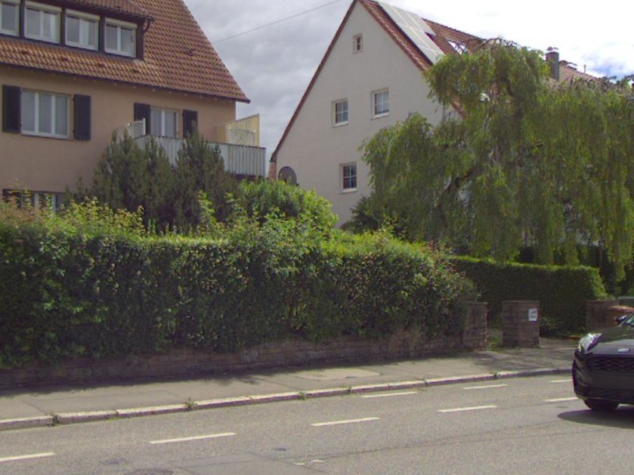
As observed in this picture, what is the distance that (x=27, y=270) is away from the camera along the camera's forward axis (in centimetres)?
973

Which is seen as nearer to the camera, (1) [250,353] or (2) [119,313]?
(2) [119,313]

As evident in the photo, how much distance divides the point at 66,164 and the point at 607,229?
589 inches

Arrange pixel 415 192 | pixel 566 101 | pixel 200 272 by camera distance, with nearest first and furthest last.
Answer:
pixel 200 272
pixel 566 101
pixel 415 192

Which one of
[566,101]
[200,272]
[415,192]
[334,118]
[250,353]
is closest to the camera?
[200,272]

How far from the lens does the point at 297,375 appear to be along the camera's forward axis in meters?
11.4

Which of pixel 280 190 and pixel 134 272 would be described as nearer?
pixel 134 272

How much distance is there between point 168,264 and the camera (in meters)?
11.1

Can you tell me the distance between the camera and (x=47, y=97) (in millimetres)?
21271

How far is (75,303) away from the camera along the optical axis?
10.0 meters

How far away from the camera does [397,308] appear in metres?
14.4

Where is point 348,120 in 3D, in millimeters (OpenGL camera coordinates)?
(1320, 5097, -34590)

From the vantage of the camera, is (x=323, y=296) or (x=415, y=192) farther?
(x=415, y=192)

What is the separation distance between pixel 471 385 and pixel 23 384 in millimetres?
6581

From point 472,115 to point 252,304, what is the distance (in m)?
10.1

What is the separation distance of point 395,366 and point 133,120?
456 inches

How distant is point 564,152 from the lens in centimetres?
2056

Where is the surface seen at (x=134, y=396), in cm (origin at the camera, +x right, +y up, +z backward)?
(-236, -198, -937)

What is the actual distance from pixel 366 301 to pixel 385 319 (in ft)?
1.89

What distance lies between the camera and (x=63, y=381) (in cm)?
1005

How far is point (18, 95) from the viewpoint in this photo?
68.2 feet

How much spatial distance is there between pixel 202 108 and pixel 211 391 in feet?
53.7

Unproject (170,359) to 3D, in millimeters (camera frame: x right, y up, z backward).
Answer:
(-2320, -1839, -11473)
